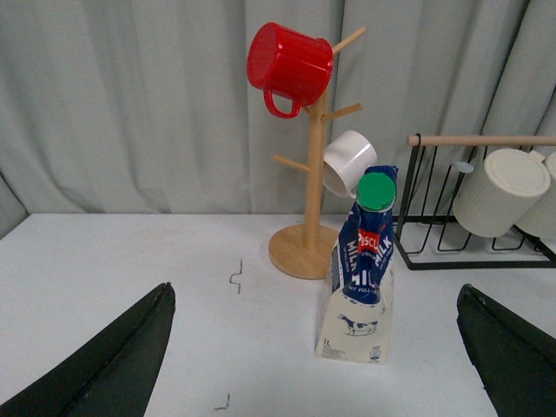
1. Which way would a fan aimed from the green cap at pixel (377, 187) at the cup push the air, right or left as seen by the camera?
left
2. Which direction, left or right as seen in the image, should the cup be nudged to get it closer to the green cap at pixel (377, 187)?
right
